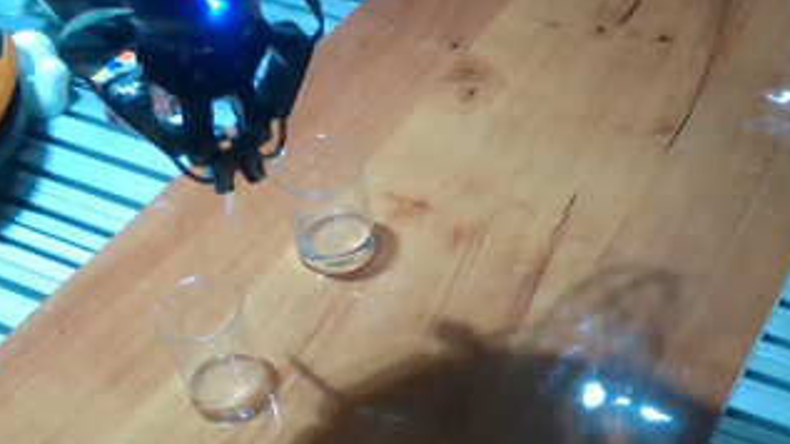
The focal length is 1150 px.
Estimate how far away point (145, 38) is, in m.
0.673
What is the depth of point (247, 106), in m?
0.737
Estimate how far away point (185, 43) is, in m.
0.665
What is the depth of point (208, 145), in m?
0.746
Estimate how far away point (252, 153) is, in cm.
77.2
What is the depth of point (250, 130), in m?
0.757
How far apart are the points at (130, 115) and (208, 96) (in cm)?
4.8
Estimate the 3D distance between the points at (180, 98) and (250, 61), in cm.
4.9
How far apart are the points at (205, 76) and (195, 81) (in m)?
0.007
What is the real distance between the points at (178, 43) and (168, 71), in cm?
3.5
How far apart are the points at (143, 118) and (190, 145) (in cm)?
4.4
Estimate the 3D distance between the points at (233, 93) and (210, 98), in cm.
1.5
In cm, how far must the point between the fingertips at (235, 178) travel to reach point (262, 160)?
2.4
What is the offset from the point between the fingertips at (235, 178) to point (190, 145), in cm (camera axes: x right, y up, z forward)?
-1.7, 1.4, -4.7
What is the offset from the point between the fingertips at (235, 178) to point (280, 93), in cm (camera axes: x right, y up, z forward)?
4.0, 4.9, -4.3
